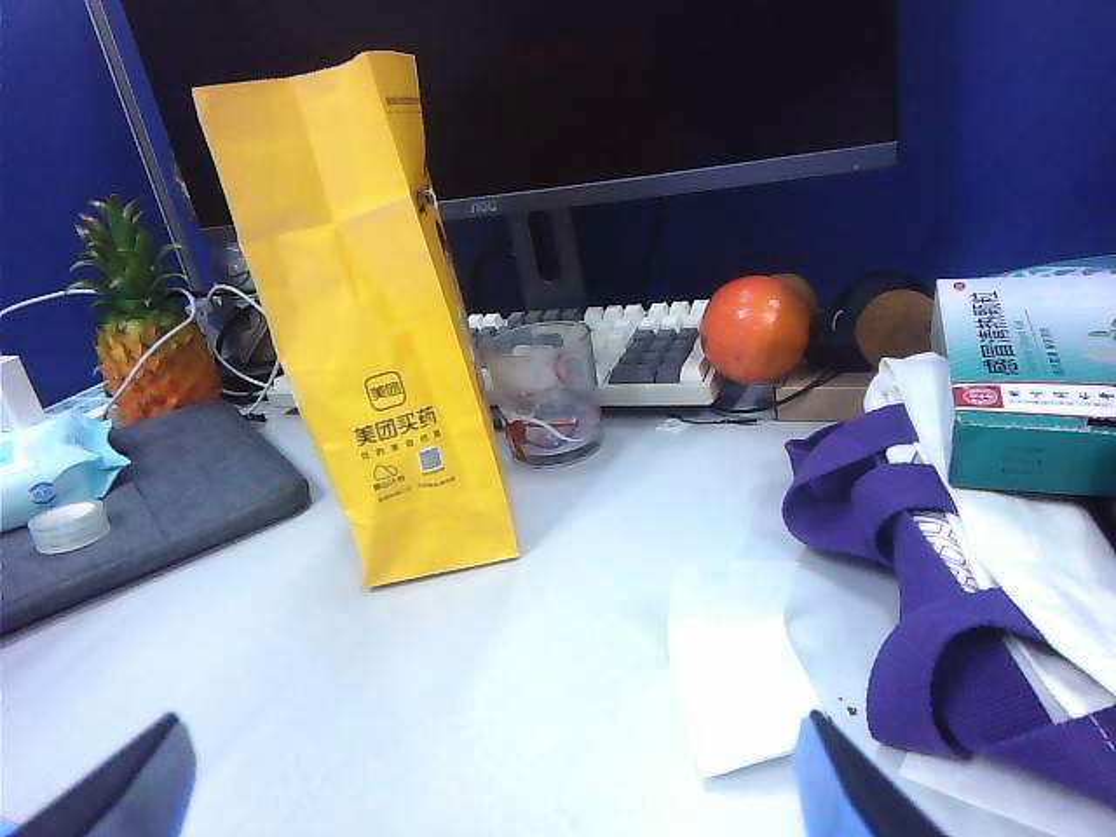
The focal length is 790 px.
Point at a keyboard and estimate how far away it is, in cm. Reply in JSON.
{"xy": [649, 356], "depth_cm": 63.8}
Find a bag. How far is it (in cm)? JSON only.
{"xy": [319, 152], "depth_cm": 38.3}
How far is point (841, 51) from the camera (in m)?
0.506
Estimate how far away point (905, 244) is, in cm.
65.4
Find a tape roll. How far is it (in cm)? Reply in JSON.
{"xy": [67, 527], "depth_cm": 54.4}
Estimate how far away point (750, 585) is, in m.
0.419
